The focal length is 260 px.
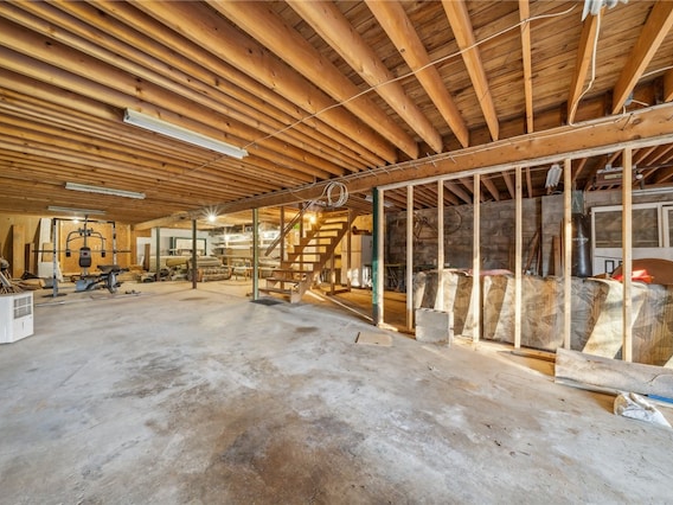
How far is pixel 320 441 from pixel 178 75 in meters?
2.93

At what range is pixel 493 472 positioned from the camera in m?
1.51

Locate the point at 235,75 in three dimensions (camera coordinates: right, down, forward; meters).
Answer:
(-0.84, -1.45, 2.09)

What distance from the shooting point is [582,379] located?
8.33 feet

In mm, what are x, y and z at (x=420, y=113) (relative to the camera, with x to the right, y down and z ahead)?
(902, -1535, 2955)

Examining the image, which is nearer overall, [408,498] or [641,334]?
[408,498]

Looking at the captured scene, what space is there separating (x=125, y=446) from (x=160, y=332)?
8.34ft

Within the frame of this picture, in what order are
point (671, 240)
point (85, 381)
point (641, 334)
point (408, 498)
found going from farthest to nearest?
point (671, 240), point (641, 334), point (85, 381), point (408, 498)

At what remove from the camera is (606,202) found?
5892 mm

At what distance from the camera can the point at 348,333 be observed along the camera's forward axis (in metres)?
3.93

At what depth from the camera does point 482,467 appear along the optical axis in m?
1.53

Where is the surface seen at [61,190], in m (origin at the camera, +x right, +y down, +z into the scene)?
(-6.18, -1.39, 5.47)

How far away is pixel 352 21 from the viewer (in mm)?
1835

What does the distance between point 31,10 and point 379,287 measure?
14.4 feet

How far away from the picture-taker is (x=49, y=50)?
176 centimetres

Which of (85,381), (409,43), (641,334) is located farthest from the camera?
(641,334)

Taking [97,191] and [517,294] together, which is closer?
[517,294]

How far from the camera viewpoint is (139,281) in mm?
9530

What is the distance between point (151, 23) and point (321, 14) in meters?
1.10

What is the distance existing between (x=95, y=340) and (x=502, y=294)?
5.51m

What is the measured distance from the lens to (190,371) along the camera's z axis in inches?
99.8

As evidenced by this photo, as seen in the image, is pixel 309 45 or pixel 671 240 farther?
pixel 671 240

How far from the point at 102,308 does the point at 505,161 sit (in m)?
7.69
